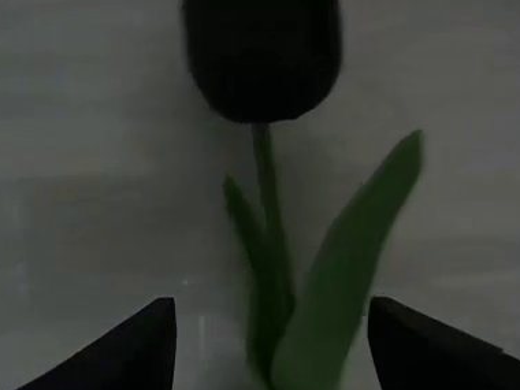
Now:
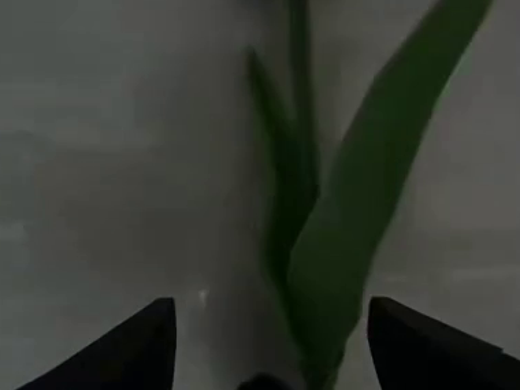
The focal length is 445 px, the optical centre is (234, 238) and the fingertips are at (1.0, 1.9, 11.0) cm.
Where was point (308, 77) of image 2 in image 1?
[278, 195]
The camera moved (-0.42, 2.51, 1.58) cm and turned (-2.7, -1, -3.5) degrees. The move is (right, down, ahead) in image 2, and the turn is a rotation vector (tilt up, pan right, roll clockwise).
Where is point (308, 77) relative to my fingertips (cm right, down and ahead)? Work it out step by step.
Match in image 1: (278, 195)
Lens distortion: small
With the camera's turn undone = (278, 195) rotated by (2.7, 1, 3.5) degrees = (289, 177)
Shift in y = 177 − 77 = 100 px
Pixels from centre = 177 − 238 = -61 px
Depth = (focal length × move down − pixels from centre × move ahead) ÷ shift = (445 × 2.51 − (-61) × 1.58) ÷ 100 = (1116.95 − (-96.38)) ÷ 100 = 1213.33 ÷ 100 = 12.1 cm
Right of the camera = (x − centre x) × depth ÷ focal length = (308 − 234) × 12.1 ÷ 445 = 2.0 cm
Down from the camera = (y − centre y) × depth ÷ focal length = (77 − 238) × 12.1 ÷ 445 = -4.4 cm
Offset = (right, down, depth) − fingertips = (2.0, -4.4, 12.1) − (1.0, 1.9, 11.0) = (1.0, -6.3, 1.1) cm
Is that point where the fingertips would close? no
